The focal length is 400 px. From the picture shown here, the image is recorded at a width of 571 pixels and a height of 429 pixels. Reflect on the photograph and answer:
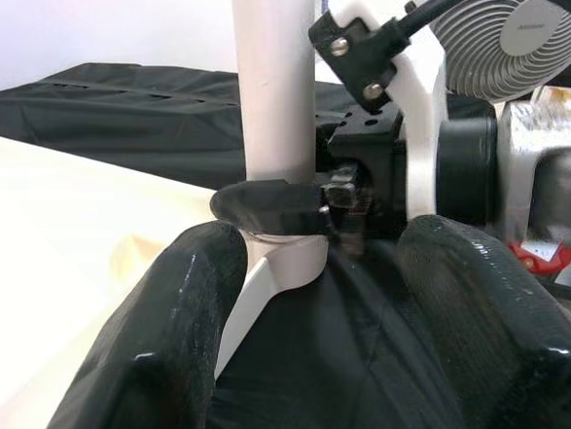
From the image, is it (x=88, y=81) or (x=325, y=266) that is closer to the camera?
(x=325, y=266)

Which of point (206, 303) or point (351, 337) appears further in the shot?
point (351, 337)

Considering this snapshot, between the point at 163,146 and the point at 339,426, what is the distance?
12.68 inches

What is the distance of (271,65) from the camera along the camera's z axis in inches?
7.07

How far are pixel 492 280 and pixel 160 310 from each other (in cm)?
5.4

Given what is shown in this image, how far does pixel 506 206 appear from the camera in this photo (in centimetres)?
14.5

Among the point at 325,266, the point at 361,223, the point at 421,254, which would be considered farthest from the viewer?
the point at 325,266

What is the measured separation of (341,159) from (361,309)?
10.8 cm

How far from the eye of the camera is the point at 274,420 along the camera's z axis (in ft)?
0.61

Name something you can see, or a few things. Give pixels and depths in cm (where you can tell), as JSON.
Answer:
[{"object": "leg", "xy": [271, 80], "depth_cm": 18.3}, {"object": "grey fan", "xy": [518, 30]}]

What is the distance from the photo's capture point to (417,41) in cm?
13.5

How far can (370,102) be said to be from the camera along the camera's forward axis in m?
0.15

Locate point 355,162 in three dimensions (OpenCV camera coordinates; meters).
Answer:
(0.030, -0.022, 0.166)

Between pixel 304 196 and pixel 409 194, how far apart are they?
0.145 ft

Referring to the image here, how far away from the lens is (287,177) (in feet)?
0.67

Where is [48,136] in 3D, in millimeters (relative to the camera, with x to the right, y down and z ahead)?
(-267, -87, 439)

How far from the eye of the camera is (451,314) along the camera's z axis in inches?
2.84

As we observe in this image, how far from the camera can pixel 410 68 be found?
0.434ft
